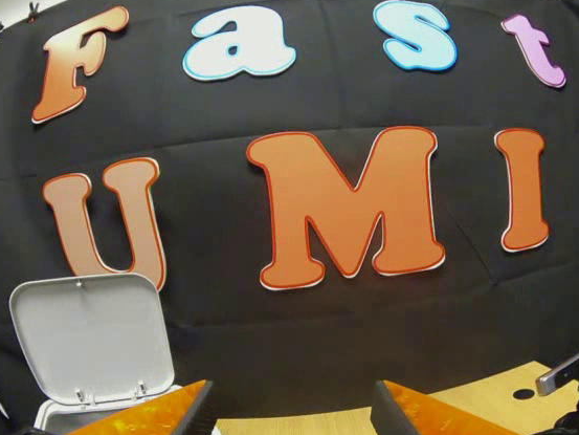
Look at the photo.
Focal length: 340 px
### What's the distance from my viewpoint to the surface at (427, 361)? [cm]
30.4 cm

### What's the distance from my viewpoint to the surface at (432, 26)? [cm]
31.1 cm

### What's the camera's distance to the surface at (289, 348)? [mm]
299 mm

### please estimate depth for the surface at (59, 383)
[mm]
147 mm

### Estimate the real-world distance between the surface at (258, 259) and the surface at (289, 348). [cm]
10.4 cm

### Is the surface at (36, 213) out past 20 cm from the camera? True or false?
True

